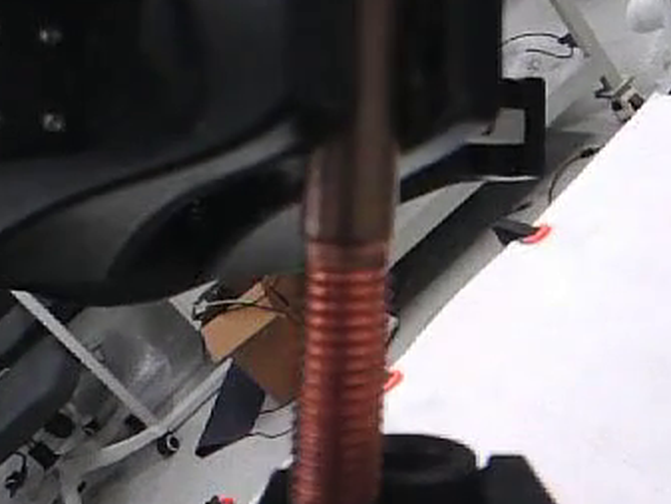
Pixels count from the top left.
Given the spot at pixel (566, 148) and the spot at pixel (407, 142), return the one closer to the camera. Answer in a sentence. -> That would be the spot at pixel (407, 142).
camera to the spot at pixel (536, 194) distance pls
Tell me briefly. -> 202 centimetres.
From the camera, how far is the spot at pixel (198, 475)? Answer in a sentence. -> That's 214 centimetres.
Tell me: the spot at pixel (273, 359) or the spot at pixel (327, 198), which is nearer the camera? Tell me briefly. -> Closer: the spot at pixel (327, 198)
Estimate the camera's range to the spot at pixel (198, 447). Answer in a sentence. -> The camera is 224 centimetres from the spot at pixel (198, 447).
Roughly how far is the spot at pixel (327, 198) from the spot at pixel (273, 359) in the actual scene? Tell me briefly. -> About 189 centimetres apart.
